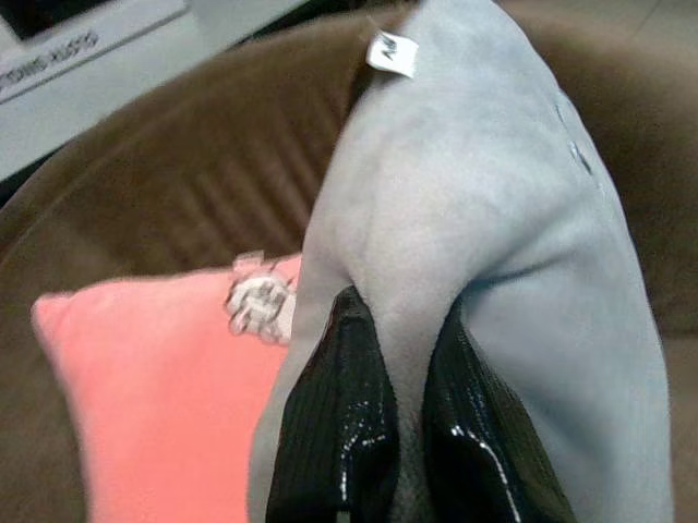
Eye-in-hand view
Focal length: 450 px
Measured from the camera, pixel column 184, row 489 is 0.333 metres away.
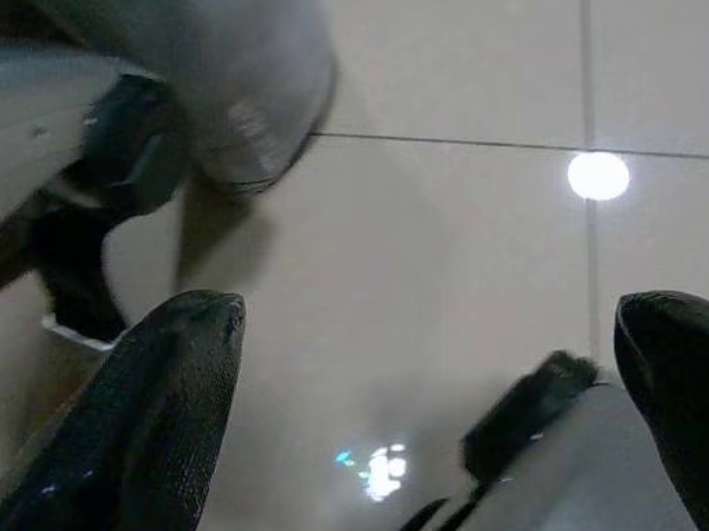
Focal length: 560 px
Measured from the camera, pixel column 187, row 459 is 0.077 metres away.
